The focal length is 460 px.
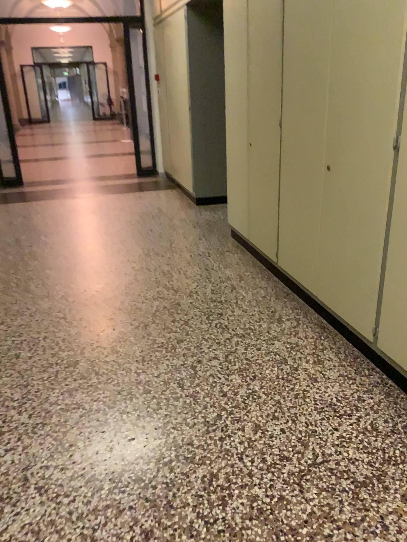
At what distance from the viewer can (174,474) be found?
1.84m

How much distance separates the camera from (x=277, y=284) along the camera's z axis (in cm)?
343

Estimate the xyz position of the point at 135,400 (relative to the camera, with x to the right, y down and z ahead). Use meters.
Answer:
(-0.33, 0.64, 2.28)

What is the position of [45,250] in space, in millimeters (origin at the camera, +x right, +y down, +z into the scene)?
(-1489, -197, 4376)

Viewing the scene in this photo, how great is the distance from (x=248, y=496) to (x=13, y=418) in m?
1.16

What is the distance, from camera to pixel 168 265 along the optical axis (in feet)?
12.8

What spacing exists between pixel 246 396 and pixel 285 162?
1.58 meters

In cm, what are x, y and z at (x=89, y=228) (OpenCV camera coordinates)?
(-122, -46, 495)

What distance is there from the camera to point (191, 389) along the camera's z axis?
92.3 inches

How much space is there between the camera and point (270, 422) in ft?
6.86

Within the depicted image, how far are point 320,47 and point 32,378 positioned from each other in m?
2.33

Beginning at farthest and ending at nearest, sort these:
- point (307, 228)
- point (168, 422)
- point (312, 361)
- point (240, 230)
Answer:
point (240, 230) → point (307, 228) → point (312, 361) → point (168, 422)

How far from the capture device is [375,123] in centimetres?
208

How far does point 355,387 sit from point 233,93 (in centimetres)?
261

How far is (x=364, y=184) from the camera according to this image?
224cm

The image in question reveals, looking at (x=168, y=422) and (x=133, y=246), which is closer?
(x=168, y=422)

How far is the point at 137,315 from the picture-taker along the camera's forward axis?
3102mm

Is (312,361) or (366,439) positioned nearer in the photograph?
(366,439)

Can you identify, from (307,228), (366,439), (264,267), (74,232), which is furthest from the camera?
(74,232)

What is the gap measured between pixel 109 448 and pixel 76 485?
212 mm

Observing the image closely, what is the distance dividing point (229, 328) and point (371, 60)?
1.65 m

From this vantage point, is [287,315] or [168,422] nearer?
[168,422]

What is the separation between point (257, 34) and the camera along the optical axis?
320 centimetres
